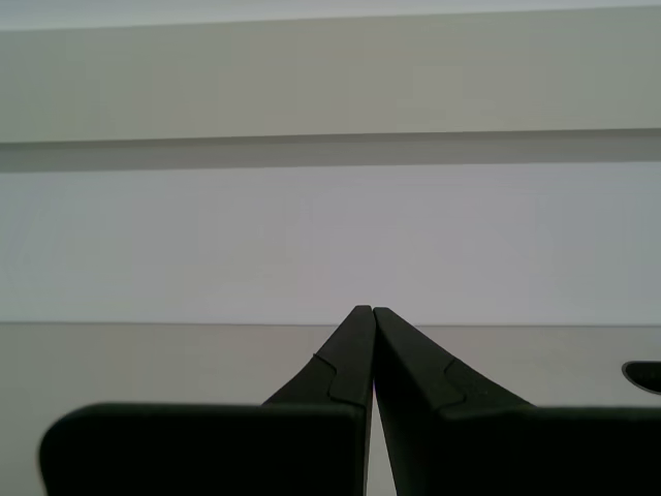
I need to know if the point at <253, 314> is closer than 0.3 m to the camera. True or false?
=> False.
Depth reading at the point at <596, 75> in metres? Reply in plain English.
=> Relative to the camera, the point at <596, 75> sits at a depth of 0.377 m.
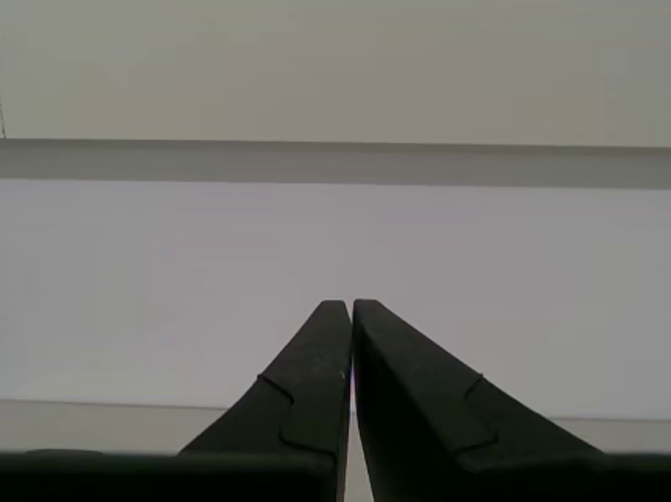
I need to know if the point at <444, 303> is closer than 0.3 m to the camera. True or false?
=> False.
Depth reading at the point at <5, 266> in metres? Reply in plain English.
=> Relative to the camera, the point at <5, 266> sits at a depth of 0.529 m.
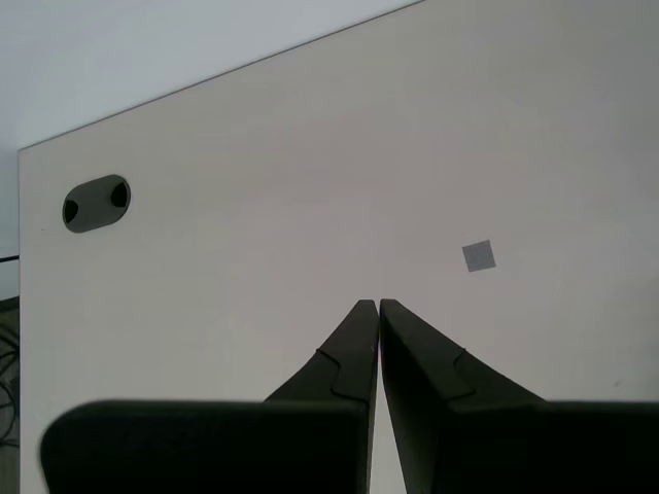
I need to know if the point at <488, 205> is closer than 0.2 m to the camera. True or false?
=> False.
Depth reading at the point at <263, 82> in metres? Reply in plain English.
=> Relative to the camera, the point at <263, 82> sits at a depth of 0.408 m.
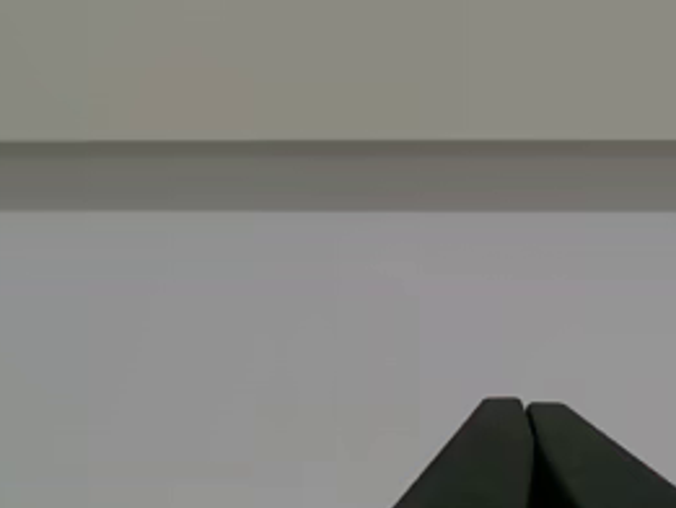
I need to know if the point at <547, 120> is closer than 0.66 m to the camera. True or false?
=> True.
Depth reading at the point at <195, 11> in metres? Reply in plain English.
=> Relative to the camera, the point at <195, 11> sits at a depth of 0.383 m.
